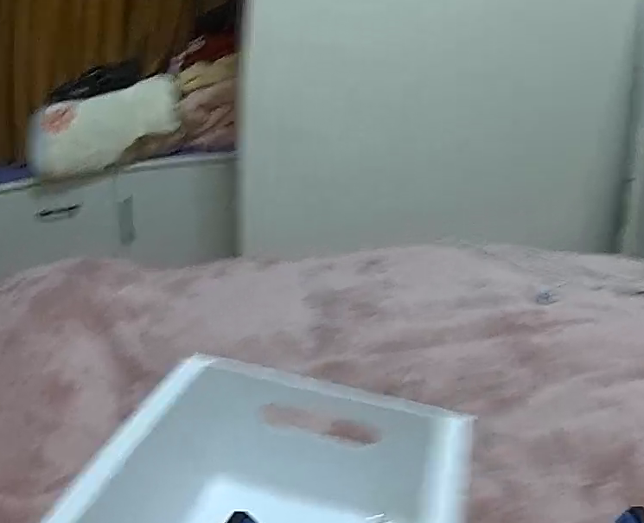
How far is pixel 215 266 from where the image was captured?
78.4 centimetres

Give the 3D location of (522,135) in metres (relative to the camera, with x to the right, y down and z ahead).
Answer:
(0.549, -0.380, 1.419)

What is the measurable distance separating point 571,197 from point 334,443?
57.43 inches

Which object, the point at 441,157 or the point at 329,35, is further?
the point at 441,157

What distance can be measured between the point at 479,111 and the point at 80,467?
4.264 feet

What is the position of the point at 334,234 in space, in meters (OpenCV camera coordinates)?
(0.032, -0.069, 1.368)

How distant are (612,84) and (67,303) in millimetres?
1580

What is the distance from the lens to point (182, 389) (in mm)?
309

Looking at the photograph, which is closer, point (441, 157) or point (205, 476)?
point (205, 476)

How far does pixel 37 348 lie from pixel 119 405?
10.9cm

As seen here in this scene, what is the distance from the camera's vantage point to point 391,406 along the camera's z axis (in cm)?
31.5

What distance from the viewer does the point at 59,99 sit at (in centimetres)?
143.7

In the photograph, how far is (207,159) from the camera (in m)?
1.539

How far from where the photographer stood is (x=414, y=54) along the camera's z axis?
4.141 feet

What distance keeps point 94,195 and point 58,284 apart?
100.7 centimetres

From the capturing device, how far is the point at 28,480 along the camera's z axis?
1.022 ft

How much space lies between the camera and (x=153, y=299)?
0.654m

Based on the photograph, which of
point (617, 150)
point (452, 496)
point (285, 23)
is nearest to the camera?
point (452, 496)

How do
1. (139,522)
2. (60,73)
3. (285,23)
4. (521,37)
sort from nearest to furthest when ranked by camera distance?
(139,522) < (285,23) < (521,37) < (60,73)

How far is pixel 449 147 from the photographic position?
1.374 meters

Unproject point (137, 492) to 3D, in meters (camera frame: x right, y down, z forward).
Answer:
(-0.106, 0.119, 0.260)

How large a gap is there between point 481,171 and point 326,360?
105.1cm

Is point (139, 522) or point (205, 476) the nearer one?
point (139, 522)
